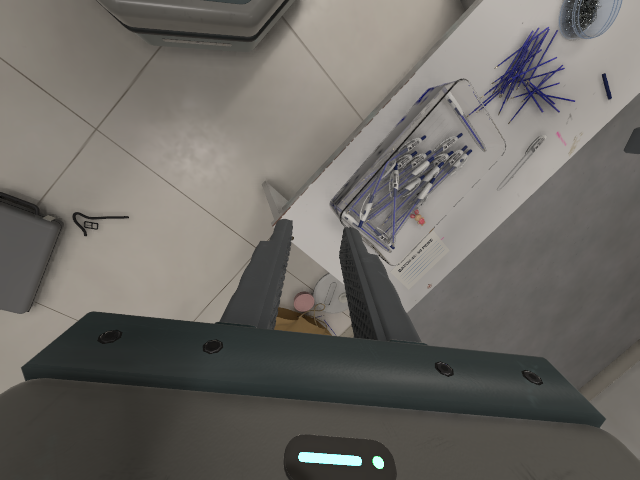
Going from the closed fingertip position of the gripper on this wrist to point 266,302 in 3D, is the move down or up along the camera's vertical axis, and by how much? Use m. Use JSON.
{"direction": "down", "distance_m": 0.025}

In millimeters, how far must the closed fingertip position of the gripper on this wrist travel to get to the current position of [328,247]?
343

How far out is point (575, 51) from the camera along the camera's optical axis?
52.6 cm

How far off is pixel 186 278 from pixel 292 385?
0.96m

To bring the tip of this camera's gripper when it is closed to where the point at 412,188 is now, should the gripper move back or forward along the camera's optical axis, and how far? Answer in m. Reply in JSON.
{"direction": "forward", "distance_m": 0.309}

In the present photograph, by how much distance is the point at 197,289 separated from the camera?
0.94 metres

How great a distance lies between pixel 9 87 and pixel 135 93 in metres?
0.25

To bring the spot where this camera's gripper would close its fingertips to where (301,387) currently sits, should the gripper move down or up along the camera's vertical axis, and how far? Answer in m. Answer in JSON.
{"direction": "down", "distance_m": 0.033}

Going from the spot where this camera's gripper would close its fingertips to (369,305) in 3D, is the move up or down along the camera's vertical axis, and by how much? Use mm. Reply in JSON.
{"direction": "down", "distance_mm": 28}

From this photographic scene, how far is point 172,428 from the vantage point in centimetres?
4.9

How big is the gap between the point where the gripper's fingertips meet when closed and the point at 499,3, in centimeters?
54.6

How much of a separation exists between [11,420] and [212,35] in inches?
27.49

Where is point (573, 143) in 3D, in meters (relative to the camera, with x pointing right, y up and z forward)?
(0.548, 0.209, 0.608)

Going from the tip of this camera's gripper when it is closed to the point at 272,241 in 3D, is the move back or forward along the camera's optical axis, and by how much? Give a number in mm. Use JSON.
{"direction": "back", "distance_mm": 48}

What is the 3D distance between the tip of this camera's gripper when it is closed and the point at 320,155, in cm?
71.8

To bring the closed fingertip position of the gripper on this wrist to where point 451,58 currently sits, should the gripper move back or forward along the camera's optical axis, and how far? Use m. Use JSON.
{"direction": "forward", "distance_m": 0.264}

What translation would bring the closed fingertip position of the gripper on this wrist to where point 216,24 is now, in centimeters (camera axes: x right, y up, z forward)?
(-18.2, 38.3, 29.3)

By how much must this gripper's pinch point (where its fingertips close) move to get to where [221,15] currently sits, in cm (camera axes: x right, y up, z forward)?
(-16.8, 38.8, 27.9)

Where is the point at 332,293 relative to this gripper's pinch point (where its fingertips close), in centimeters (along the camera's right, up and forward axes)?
(5.0, -20.6, 86.9)

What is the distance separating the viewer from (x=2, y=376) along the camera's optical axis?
884 mm
